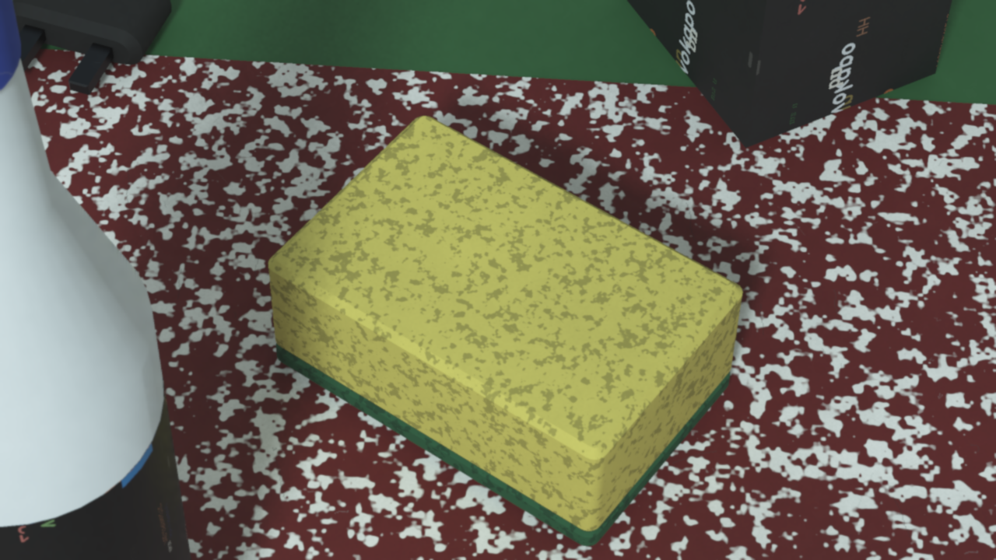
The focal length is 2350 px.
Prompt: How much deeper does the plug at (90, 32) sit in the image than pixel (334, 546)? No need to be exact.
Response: 10 cm behind.

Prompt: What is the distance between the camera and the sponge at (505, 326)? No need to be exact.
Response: It's 59 cm away.

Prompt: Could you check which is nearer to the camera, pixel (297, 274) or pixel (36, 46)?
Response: Closer: pixel (297, 274)

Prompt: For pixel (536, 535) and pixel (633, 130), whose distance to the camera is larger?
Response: Pixel (633, 130) is more distant.

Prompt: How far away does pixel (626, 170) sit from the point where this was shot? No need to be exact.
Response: I'd estimate 68 cm.

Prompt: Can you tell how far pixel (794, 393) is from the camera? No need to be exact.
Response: I'd estimate 63 cm.

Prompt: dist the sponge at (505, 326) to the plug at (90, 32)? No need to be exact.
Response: Best guess: 18 cm.

